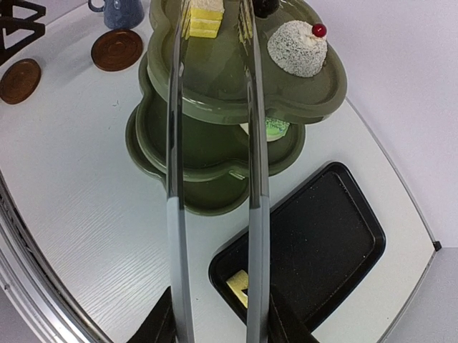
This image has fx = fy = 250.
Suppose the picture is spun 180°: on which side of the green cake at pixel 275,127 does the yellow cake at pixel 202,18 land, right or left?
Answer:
right
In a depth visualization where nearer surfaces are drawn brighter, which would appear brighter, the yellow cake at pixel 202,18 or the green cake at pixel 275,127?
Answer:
the yellow cake
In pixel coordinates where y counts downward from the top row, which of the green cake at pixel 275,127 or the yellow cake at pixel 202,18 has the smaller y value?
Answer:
the yellow cake
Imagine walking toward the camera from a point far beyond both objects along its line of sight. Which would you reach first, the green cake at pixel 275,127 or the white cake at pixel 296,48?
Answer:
the green cake
